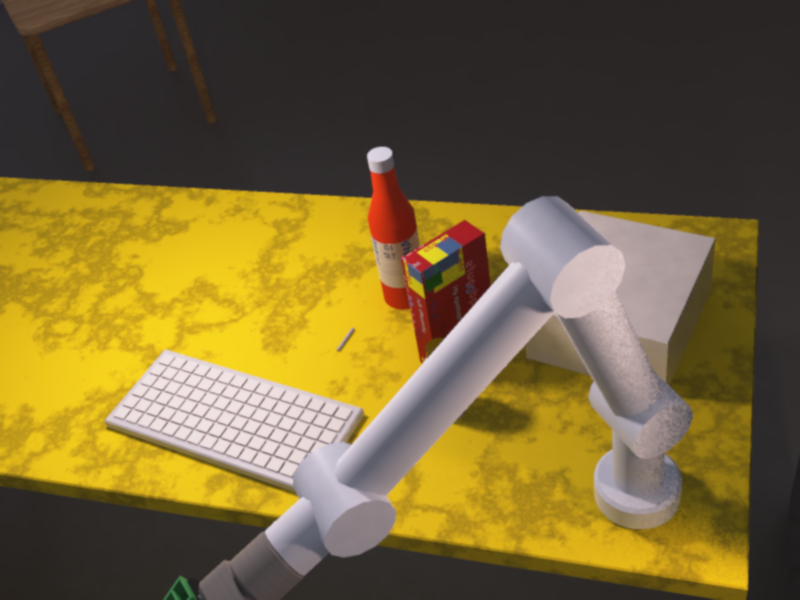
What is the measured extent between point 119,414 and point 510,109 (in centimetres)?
183.9

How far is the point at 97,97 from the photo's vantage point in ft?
10.551

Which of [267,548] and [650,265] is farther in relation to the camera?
[650,265]

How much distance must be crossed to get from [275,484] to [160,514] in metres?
0.911

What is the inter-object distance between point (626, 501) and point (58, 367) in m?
0.770

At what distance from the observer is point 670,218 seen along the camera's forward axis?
140.6cm

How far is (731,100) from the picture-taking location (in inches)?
107.16

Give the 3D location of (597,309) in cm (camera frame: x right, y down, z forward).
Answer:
(16.1, 0.8, 82.6)

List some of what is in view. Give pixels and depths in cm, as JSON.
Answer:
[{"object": "box", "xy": [445, 281], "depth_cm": 116.7}, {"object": "bottle", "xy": [390, 227], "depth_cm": 125.3}]

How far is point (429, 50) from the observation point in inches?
123.51

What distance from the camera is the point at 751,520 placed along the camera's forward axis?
179.5 cm

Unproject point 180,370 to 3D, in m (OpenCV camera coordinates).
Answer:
(-0.282, 0.091, 1.305)

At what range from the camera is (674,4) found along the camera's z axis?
3.130 m

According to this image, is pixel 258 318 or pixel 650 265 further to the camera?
pixel 258 318

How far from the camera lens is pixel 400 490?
1.137m

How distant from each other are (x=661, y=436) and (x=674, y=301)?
246 millimetres

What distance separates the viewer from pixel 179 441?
3.994 ft
